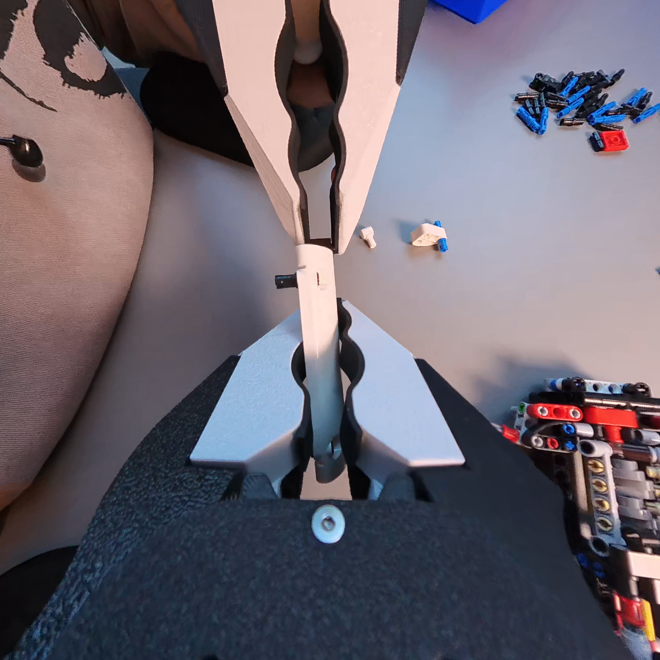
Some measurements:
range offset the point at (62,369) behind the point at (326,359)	68 millimetres
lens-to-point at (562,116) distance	229 millimetres
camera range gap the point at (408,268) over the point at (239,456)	138 millimetres
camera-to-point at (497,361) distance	181 millimetres
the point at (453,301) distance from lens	194 millimetres
